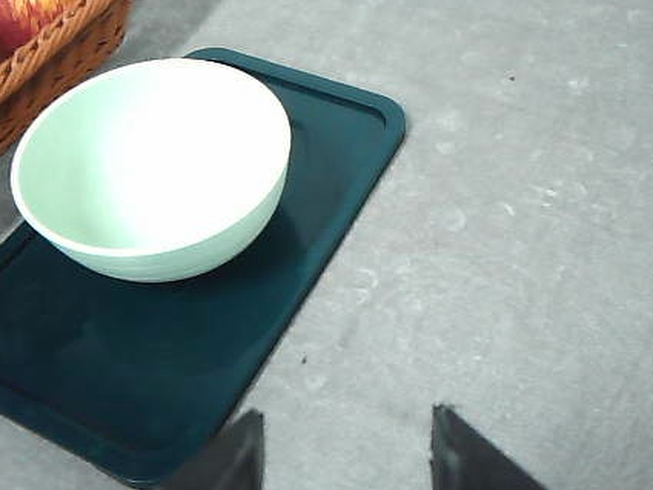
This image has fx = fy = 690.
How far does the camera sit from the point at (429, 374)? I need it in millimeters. 330 mm.
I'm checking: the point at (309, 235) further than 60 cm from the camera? No.
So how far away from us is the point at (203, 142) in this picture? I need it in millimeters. 387 mm.
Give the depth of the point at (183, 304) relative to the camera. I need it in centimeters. 35.8 cm.
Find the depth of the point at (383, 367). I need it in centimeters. 33.3 cm.
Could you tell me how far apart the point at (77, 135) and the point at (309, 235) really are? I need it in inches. 5.2 in.
